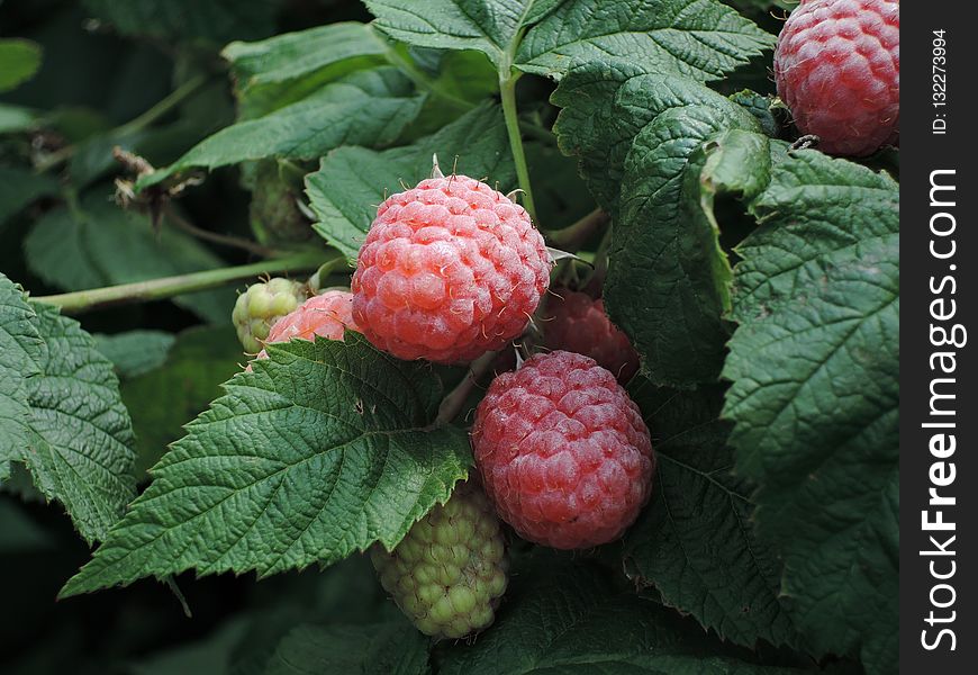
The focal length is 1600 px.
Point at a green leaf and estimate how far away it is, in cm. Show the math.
Location: (291, 468)
Edge pixels: (62, 593), (440, 401)
Size in pixels = √((440 − 62)² + (593 − 401)²) = 424 px
Real size ≈ 4.6 cm
Depth = focal length × real size / size in pixels = 1600 × 4.6 / 424 = 17.4 cm
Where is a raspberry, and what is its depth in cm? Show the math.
Location: (562, 452)
Edge pixels: (524, 365), (605, 542)
Size in pixels = √((605 − 524)² + (542 − 365)²) = 195 px
Real size ≈ 2.2 cm
Depth = focal length × real size / size in pixels = 1600 × 2.2 / 195 = 18.1 cm
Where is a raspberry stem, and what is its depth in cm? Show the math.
Location: (182, 282)
Edge pixels: (32, 298), (342, 255)
Size in pixels = √((342 − 32)² + (298 − 255)²) = 313 px
Real size ≈ 4.4 cm
Depth = focal length × real size / size in pixels = 1600 × 4.4 / 313 = 22.5 cm
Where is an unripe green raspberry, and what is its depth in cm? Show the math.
Location: (449, 566)
Edge pixels: (423, 632), (479, 487)
Size in pixels = √((479 − 423)² + (632 − 487)²) = 155 px
Real size ≈ 1.7 cm
Depth = focal length × real size / size in pixels = 1600 × 1.7 / 155 = 17.5 cm
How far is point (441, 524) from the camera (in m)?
0.178
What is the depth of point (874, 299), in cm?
16.0
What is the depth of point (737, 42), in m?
0.188
